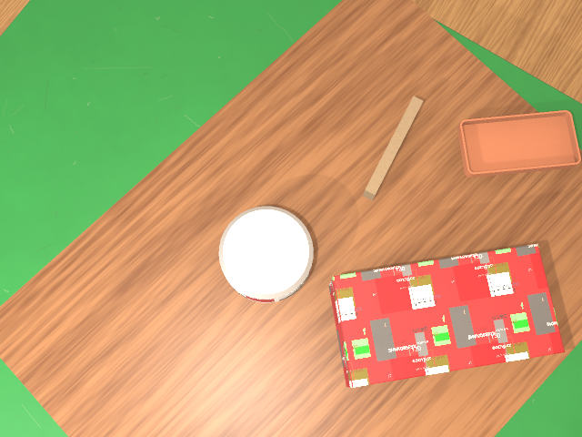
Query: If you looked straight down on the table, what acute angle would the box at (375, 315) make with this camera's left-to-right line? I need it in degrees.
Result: 9
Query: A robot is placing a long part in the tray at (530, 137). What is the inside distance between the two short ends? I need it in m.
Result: 0.107
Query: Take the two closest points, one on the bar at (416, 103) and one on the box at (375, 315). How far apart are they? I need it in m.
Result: 0.074
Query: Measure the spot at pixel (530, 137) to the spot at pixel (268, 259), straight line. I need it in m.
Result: 0.287
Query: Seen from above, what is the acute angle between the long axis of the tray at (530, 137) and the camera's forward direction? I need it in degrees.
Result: 83
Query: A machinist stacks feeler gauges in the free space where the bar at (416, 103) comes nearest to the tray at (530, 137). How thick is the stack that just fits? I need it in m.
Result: 0.042
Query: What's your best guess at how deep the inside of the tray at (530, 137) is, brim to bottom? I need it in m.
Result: 0.010
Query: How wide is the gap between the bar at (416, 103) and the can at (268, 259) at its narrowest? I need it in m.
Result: 0.067
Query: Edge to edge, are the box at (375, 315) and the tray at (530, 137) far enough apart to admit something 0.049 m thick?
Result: yes
